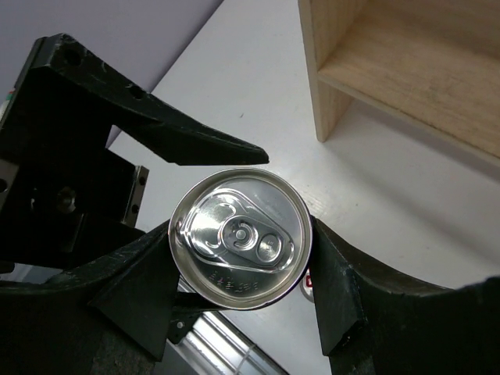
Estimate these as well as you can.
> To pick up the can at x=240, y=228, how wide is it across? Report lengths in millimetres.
53 mm
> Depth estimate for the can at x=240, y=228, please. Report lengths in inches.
4.6 in
